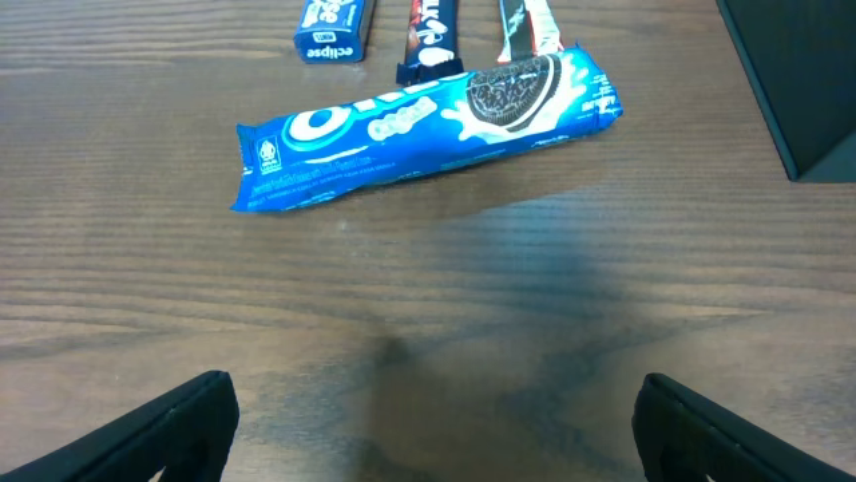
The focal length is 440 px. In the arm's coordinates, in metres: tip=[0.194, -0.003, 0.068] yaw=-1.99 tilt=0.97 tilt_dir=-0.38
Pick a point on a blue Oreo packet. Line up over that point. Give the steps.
Blue Oreo packet: pixel (471, 118)
Going straight down, the gripper lands at: (441, 434)
Error right in the image ≈ 0.015 m
Error up in the image ≈ 0.125 m
Image right, in the arm's axes = (cos(yaw), sin(yaw)) = (cos(-1.99), sin(-1.99)) = (-0.407, -0.913)
Image up, in the arm's axes = (-sin(yaw), cos(yaw)) = (0.913, -0.407)
Move = error right × image right + error up × image up = 0.015 × (-0.407, -0.913) + 0.125 × (0.913, -0.407) = (0.108, -0.065) m
Target = tip + move = (0.194, -0.003) + (0.108, -0.065) = (0.302, -0.068) m
Length of the move = √(0.108² + (-0.065)²) = 0.126 m
Lined up before the move (within 0.02 m)? 0.126 ≥ 0.02, so no
